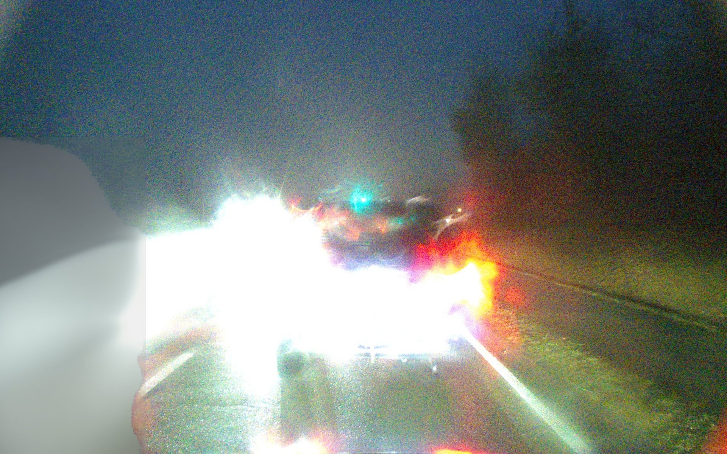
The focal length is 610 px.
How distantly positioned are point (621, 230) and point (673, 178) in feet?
10.1

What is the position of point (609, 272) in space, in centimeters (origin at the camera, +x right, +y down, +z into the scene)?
(661, 130, 1682)

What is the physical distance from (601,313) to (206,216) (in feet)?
68.6

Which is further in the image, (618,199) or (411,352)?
(618,199)

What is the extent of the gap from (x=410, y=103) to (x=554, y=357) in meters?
3.16

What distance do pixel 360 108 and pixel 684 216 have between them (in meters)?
14.1

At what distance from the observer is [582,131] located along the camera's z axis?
23.6m

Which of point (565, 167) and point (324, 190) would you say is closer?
point (324, 190)

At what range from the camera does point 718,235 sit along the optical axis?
14.6m

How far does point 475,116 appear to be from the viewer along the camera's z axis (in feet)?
120

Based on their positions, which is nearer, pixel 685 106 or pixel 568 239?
pixel 685 106

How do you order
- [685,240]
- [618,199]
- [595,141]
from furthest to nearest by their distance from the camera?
[595,141] > [618,199] > [685,240]

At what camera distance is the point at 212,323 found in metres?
9.15

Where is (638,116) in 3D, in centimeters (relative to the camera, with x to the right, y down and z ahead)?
(900, -341, 2042)

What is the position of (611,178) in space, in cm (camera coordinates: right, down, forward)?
(820, -145, 2070)

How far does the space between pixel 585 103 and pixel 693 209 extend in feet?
28.6

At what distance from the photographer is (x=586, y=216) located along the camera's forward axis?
23.2 m

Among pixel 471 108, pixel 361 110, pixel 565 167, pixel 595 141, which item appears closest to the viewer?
pixel 361 110

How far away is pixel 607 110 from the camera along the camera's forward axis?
24.1 metres

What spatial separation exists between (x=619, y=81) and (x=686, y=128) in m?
6.62

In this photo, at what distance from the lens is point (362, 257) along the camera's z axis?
209 inches

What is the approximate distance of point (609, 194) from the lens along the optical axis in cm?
2187

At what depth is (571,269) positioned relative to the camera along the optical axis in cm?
1953
